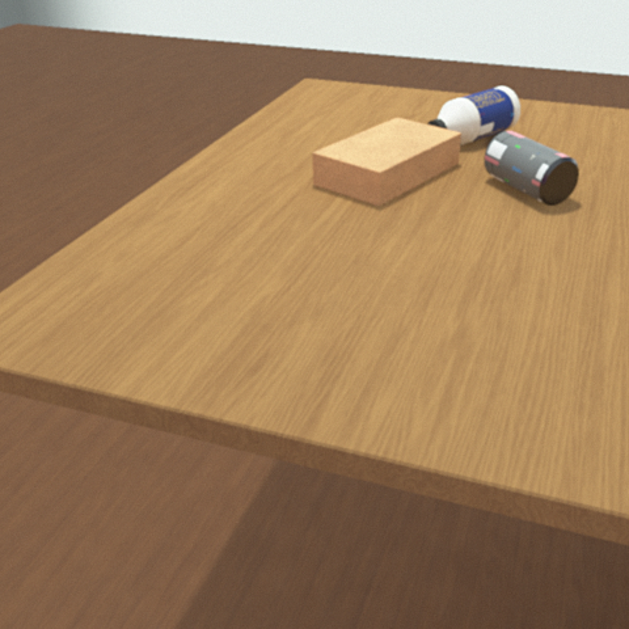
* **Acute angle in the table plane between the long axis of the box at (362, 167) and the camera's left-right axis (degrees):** 49
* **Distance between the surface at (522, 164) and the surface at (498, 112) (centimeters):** 22.6
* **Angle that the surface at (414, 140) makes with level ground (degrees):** 0
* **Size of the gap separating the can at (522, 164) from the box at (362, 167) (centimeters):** 5.7
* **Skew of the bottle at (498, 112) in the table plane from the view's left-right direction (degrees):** 40
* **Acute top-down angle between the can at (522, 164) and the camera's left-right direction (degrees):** 63
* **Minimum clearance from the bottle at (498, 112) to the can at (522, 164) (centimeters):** 10.1
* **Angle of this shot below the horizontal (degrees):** 32
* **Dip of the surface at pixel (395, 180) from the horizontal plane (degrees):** 90
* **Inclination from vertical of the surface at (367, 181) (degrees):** 0
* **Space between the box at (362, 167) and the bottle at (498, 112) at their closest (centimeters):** 1.5
